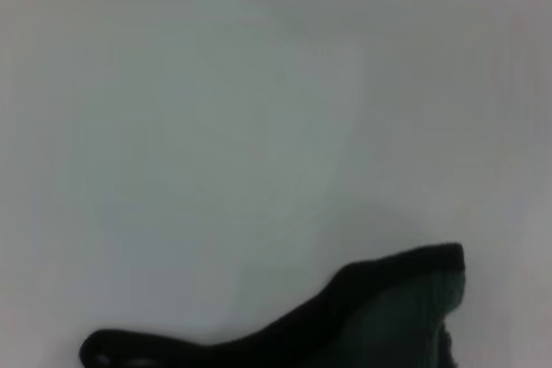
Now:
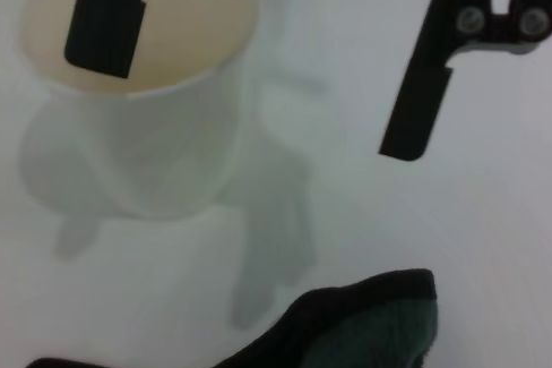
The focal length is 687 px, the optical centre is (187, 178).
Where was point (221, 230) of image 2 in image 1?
out of view
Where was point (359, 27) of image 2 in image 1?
out of view
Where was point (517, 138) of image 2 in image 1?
out of view
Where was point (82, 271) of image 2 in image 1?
out of view
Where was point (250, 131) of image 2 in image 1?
out of view
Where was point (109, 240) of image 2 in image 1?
out of view
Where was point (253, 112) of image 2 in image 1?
out of view
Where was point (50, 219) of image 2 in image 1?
out of view
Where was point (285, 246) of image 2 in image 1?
out of view
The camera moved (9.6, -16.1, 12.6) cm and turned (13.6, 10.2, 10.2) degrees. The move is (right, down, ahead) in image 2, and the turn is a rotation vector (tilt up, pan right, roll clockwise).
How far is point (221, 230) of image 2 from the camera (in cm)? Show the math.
In image 1: out of view, so can't triangulate
Estimated depth ≈ 24.7 cm
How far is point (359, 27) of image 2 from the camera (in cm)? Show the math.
In image 1: out of view, so can't triangulate
Estimated depth ≈ 29.8 cm
